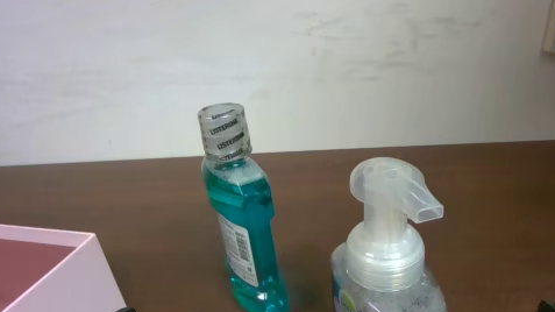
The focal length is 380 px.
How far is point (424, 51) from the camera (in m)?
0.55
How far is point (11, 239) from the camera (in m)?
0.29
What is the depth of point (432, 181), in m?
0.51
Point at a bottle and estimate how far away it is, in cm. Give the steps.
Location: (390, 303)
Endpoints: (333, 281), (433, 277)
Size in the image = sqrt((433 - 333)**2 + (281 - 277)**2) = 100 px
True size ~ 5.3 cm
Depth = focal length * true size / size in the image = 380 * 5.3 / 100 = 20.1 cm
